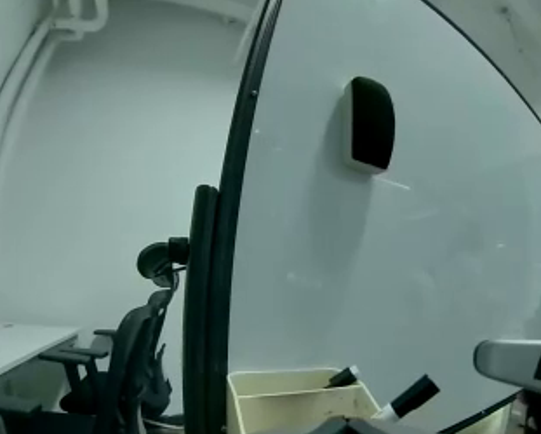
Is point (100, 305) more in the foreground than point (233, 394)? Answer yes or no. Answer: no
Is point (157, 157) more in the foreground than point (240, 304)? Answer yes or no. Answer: no
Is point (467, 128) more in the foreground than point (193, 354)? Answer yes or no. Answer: no
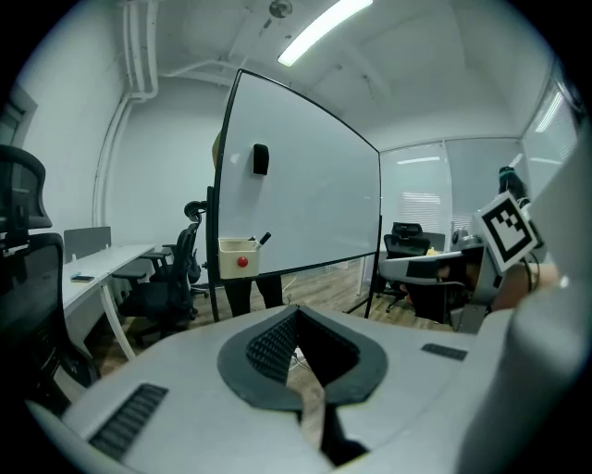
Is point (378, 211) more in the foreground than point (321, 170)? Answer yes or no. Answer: no
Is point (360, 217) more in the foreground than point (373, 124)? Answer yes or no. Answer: yes
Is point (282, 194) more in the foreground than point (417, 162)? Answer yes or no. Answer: yes
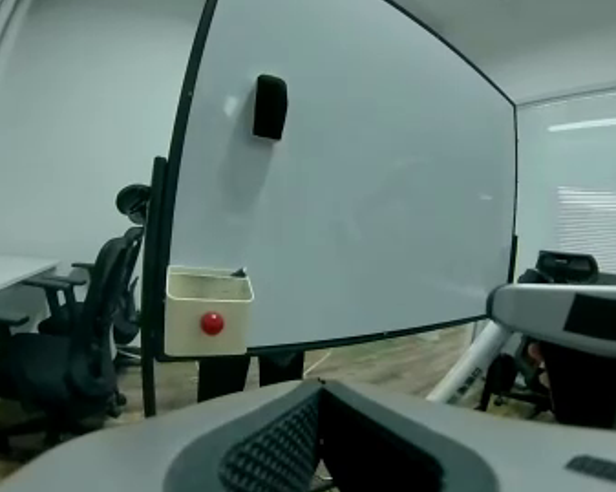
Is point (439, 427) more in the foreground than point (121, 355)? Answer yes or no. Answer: yes
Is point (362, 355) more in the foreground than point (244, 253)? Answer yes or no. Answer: no
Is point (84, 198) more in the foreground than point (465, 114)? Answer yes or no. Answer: no
